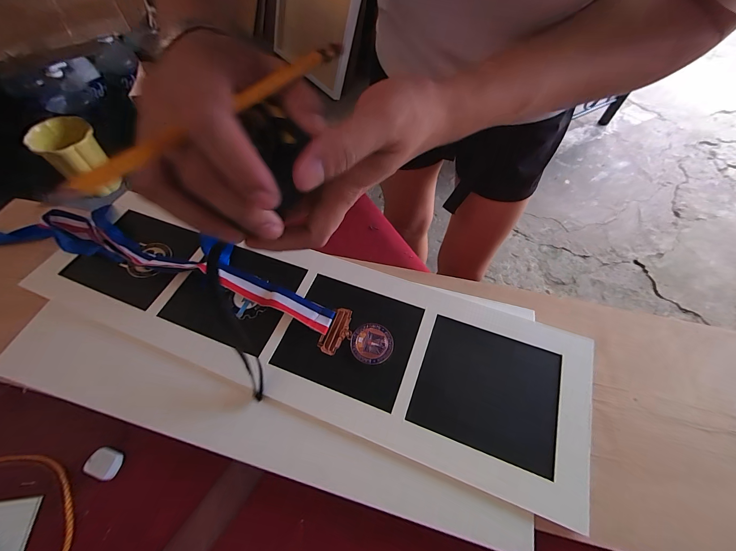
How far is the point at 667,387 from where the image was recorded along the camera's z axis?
27.5 centimetres

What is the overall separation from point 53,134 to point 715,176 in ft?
9.108

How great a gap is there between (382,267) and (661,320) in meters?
0.281

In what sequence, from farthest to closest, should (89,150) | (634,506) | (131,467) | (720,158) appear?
(720,158) > (89,150) > (131,467) > (634,506)

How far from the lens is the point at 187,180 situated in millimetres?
149

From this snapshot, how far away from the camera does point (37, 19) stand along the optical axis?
838 mm

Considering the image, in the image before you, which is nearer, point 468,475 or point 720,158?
point 468,475

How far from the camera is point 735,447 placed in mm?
251

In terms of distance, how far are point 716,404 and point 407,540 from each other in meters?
0.284

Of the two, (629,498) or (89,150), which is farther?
(89,150)

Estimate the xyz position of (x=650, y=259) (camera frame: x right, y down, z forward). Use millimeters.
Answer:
(1066, -62, 1189)

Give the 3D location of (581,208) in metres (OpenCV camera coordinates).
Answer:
(0.880, -0.277, 1.296)

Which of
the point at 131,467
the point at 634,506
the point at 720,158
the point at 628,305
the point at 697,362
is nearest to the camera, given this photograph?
the point at 634,506

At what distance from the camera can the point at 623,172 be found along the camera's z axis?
141.7 centimetres

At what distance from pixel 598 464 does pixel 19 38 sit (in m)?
1.531

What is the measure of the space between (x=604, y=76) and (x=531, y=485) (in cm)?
31.6

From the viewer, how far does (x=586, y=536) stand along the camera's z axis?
0.727 feet

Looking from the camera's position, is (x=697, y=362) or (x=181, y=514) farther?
(x=697, y=362)

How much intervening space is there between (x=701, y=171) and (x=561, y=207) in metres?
0.757

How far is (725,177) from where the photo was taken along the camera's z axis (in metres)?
1.416

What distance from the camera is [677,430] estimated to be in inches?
10.18

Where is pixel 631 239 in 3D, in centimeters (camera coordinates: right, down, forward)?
(103.9, -14.2, 124.2)

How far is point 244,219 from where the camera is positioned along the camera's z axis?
166 mm
